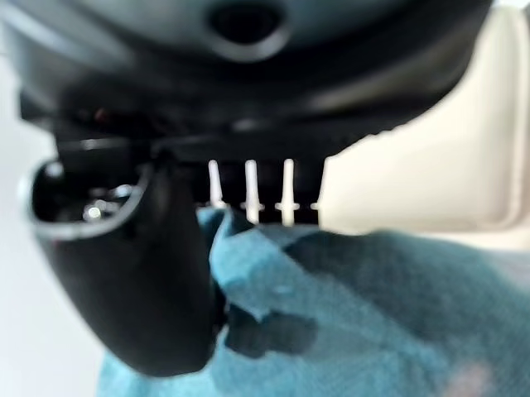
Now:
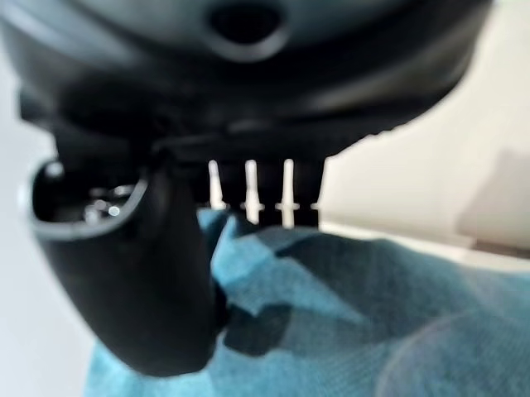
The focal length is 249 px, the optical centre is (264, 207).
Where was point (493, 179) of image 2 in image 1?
[417, 175]
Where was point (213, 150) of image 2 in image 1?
on the gripper
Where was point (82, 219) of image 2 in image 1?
on the gripper
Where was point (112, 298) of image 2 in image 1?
on the gripper
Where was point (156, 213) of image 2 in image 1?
on the gripper
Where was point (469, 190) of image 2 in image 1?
[407, 185]
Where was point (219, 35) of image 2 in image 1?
on the gripper
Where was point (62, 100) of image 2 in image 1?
on the gripper
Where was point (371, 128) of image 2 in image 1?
on the gripper
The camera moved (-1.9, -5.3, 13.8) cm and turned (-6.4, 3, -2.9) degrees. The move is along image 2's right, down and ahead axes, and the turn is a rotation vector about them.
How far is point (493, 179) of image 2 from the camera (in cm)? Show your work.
In image 1: (417, 175)
Lens distortion: small
With the camera's turn undone = (417, 175) rotated by (6.4, -3, 2.9) degrees = (404, 155)
Shift in x = 404 - 493 = -89 px
Pixels from centre = 404 - 264 = 140 px
Depth = (focal length * move right - pixels from centre * move ahead) / shift = (249 * (-1.9) - 140 * 13.8) / (-89) = (-473.1 - 1932) / (-89) = -2405.1 / (-89) = 27.0 cm
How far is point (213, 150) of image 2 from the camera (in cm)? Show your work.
In image 1: it moves with the camera, so can't triangulate
Depth by eye: about 6.9 cm
